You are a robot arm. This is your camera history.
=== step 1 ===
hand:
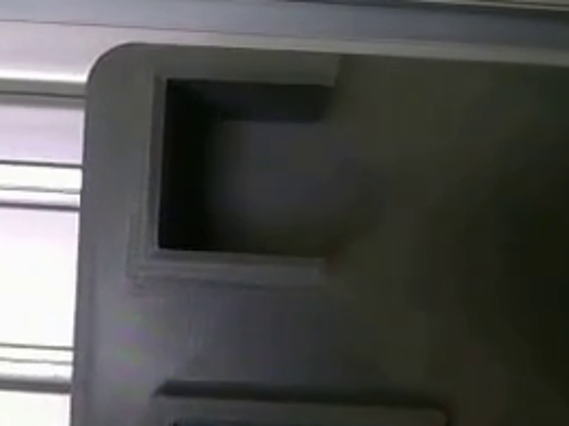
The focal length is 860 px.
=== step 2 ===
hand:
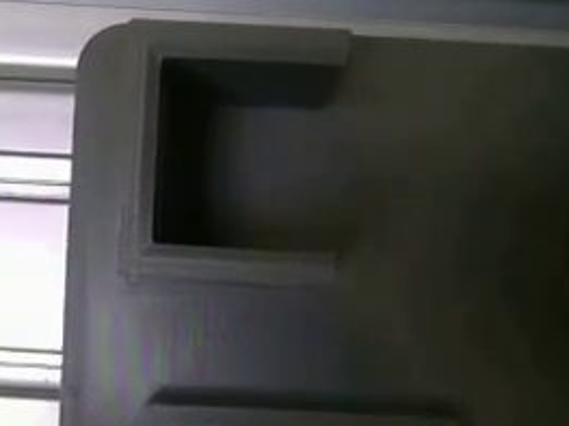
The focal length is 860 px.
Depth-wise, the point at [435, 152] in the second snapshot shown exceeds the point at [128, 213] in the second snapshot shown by 4.0 cm.
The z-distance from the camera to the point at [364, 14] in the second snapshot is 17.7 cm.
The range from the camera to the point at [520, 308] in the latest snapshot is 16.8 cm.
